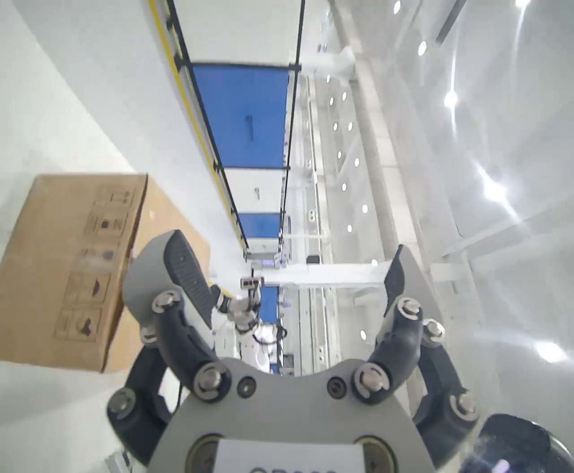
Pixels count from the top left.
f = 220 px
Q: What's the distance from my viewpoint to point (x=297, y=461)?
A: It's about 5 centimeters away.
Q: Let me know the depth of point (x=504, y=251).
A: Around 348 centimeters.
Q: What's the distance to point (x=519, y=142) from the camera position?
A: Approximately 311 centimeters.
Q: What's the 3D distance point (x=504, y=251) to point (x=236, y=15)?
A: The distance is about 495 centimeters.
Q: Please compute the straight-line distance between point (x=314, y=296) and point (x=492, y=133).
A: Around 605 centimeters, point to point.
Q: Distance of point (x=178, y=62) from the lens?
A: Roughly 192 centimeters from the viewpoint.
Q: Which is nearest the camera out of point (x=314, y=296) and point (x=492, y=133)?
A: Going with point (x=492, y=133).
